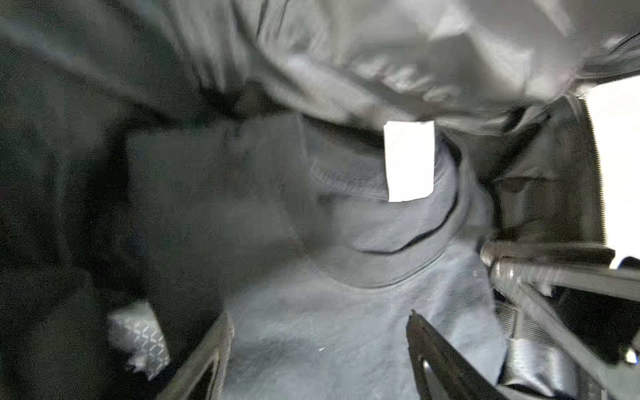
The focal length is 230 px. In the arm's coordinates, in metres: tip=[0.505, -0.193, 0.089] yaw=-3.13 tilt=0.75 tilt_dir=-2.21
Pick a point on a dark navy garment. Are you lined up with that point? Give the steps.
Dark navy garment: at (346, 329)
Spot straight below the gripper: (294, 310)
Error right in the picture ≈ 0.034 m
Error up in the picture ≈ -0.017 m
Picture right, in the arm's axes = (cos(yaw), sin(yaw)) = (cos(-3.13), sin(-3.13)) = (-1.000, -0.012)
Picture up, in the arm's axes = (-sin(yaw), cos(yaw)) = (0.012, -1.000)
Move = error right · picture right + error up · picture up = 0.034 · (-1.000, -0.012) + (-0.017) · (0.012, -1.000) = (-0.034, 0.017) m
Target = tip + move = (0.505, -0.193) + (-0.034, 0.017) = (0.471, -0.176) m
Distance to move = √((-0.034)² + 0.017²) = 0.038 m
Lined up (within 0.02 m)? 0.038 ≥ 0.02, so no
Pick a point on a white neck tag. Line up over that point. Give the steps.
White neck tag: at (408, 161)
Spot straight below the gripper: (294, 310)
Error right in the picture ≈ 0.073 m
Error up in the picture ≈ 0.078 m
Picture right, in the arm's axes = (cos(yaw), sin(yaw)) = (cos(-3.13), sin(-3.13)) = (-1.000, -0.012)
Picture up, in the arm's axes = (-sin(yaw), cos(yaw)) = (0.012, -1.000)
Move = error right · picture right + error up · picture up = 0.073 · (-1.000, -0.012) + 0.078 · (0.012, -1.000) = (-0.072, -0.079) m
Target = tip + move = (0.505, -0.193) + (-0.072, -0.079) = (0.433, -0.272) m
Distance to move = √((-0.072)² + (-0.079)²) = 0.107 m
Lined up already (within 0.02 m)? 0.107 ≥ 0.02, so no
